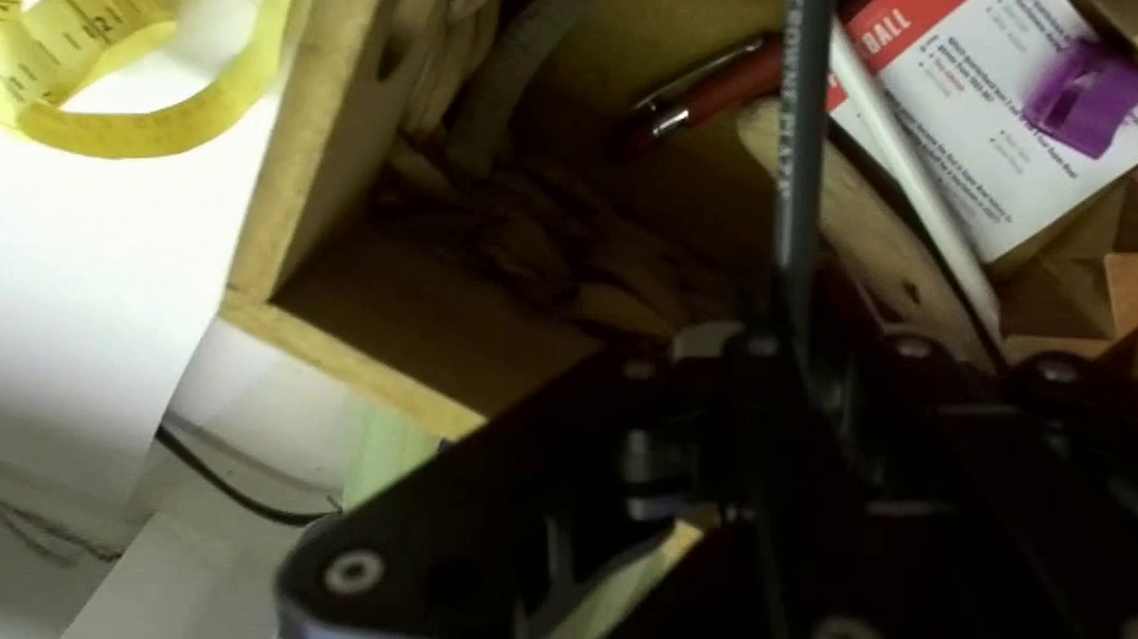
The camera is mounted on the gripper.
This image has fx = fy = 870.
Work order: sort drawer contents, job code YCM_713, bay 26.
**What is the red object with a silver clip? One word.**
Pen

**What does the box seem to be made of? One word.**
Wood

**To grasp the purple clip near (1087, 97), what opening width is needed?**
Approx. 2.2 cm

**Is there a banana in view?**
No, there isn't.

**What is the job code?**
YCM_713

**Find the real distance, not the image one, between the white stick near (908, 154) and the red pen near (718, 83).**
Approx. 5.6 cm

